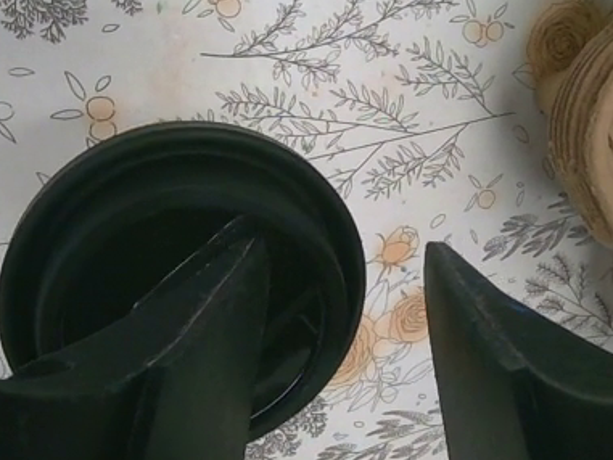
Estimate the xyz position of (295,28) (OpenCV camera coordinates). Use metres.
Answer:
(-0.004, -0.076, 0.234)

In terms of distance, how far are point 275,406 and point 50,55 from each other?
13.8 centimetres

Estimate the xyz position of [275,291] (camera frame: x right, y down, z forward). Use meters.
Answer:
(-0.008, 0.016, 0.170)

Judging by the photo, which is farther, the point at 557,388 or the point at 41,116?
the point at 41,116

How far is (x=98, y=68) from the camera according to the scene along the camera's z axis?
221 millimetres

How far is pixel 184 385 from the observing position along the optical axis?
8.4 centimetres

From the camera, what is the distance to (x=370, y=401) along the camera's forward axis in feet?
1.022

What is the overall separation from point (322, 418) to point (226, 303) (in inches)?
8.41

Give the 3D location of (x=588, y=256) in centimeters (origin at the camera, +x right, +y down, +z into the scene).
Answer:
(14.5, 1.4, 31.8)

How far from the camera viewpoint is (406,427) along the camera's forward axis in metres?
0.324

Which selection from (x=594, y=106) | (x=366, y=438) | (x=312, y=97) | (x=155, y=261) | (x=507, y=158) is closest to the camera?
(x=155, y=261)

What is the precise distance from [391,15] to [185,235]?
13.3cm

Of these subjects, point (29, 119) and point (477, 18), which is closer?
point (29, 119)

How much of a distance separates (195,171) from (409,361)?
190 mm

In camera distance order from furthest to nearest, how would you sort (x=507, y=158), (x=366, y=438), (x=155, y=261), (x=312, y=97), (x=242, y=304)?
(x=366, y=438), (x=507, y=158), (x=312, y=97), (x=155, y=261), (x=242, y=304)

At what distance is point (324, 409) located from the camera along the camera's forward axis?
30.5 centimetres

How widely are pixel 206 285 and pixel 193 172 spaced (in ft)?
0.154

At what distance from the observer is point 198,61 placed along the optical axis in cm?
22.9

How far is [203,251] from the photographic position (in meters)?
0.145

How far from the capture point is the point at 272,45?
0.768 feet

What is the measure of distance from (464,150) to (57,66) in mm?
166

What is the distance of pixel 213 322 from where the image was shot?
9.9 cm
